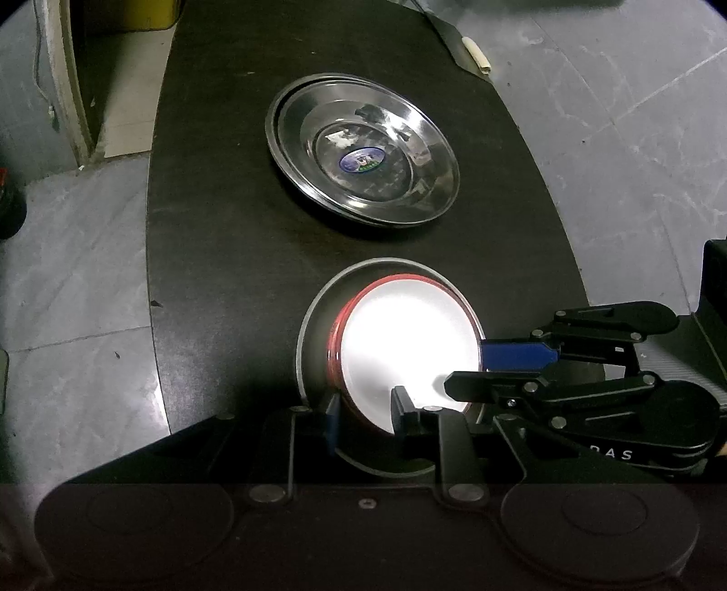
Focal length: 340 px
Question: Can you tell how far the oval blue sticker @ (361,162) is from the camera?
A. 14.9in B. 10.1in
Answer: B

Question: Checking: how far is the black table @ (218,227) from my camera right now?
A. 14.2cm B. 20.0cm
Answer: B

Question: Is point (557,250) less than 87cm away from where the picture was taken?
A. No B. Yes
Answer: B

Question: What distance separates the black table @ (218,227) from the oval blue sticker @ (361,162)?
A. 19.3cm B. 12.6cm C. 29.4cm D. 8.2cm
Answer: B

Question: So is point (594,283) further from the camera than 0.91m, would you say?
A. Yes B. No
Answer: B

